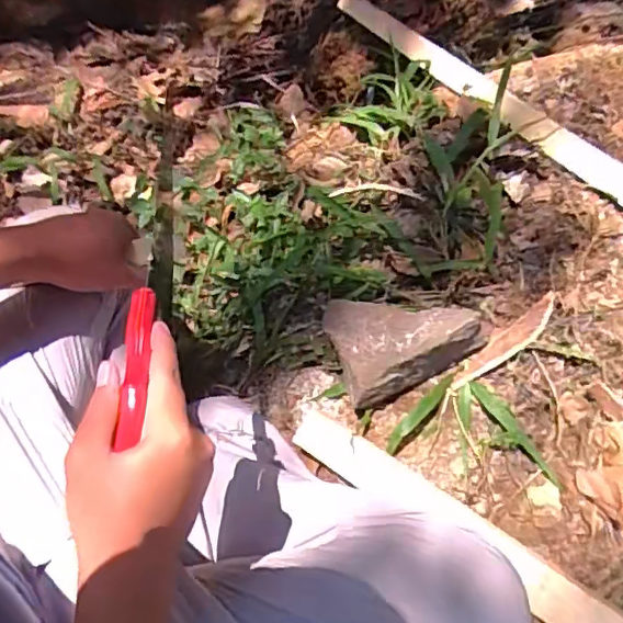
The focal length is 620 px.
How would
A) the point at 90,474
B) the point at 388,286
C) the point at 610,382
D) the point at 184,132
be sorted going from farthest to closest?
1. the point at 184,132
2. the point at 388,286
3. the point at 610,382
4. the point at 90,474

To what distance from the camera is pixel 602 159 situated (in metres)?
0.768

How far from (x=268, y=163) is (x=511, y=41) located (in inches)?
22.77

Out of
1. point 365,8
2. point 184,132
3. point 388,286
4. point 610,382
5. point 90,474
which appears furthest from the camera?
point 184,132

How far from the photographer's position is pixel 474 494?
681 millimetres

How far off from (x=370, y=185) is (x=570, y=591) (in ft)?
1.758

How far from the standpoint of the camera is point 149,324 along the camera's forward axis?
17.69 inches

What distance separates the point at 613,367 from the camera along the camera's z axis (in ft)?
2.222

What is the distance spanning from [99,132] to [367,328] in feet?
3.136

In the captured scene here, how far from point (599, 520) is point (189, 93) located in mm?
1203

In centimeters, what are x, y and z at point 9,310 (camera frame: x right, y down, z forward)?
(-28.6, -0.1, 58.3)

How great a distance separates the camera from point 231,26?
171.2 cm

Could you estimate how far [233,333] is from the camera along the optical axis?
0.846 m

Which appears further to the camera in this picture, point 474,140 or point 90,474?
point 474,140

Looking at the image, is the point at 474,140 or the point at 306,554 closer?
the point at 306,554

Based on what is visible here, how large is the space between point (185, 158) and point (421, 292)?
79.4 cm

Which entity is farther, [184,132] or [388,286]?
[184,132]

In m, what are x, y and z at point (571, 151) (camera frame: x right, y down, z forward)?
(0.325, -0.199, 0.770)

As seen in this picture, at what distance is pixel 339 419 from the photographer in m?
0.747

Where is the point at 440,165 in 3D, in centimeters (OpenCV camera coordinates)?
(17.2, -19.6, 82.4)

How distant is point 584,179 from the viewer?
0.761 meters

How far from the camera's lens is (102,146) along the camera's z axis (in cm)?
135.6

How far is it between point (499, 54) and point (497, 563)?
0.979 metres
